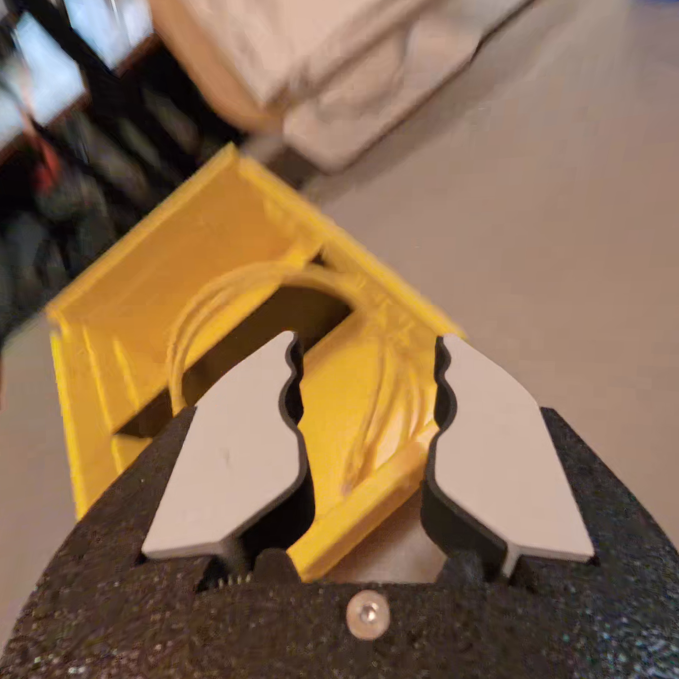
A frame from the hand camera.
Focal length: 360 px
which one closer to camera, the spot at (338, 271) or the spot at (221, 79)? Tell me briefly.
Looks like the spot at (338, 271).
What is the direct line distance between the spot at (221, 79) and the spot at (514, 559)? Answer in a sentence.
That's roughly 39.9 centimeters.
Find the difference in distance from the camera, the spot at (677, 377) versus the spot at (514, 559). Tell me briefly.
Roughly 13.5 centimeters.
